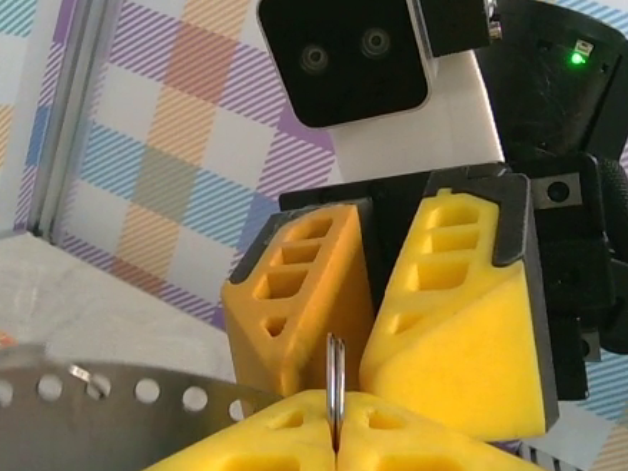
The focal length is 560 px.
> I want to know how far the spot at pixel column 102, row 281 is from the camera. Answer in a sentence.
Seen from the camera, the spot at pixel column 102, row 281 lies at a depth of 729 mm.
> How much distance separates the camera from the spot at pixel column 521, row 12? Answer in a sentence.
The range from the camera to the spot at pixel column 521, row 12 is 205 mm.
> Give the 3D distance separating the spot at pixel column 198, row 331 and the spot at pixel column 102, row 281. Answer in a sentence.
Between the spot at pixel column 198, row 331 and the spot at pixel column 102, row 281, the distance is 145 mm.
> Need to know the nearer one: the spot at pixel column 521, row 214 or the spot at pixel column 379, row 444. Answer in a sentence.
Checking the spot at pixel column 521, row 214 against the spot at pixel column 379, row 444, the one with less depth is the spot at pixel column 379, row 444.
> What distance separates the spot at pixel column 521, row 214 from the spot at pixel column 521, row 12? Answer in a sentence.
The straight-line distance between the spot at pixel column 521, row 214 and the spot at pixel column 521, row 12 is 121 mm.
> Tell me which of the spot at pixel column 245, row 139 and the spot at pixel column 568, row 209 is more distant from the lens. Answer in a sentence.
Given the spot at pixel column 245, row 139 and the spot at pixel column 568, row 209, the farther one from the lens is the spot at pixel column 245, row 139.
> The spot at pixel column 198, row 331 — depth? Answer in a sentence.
The spot at pixel column 198, row 331 appears at a camera distance of 698 mm.
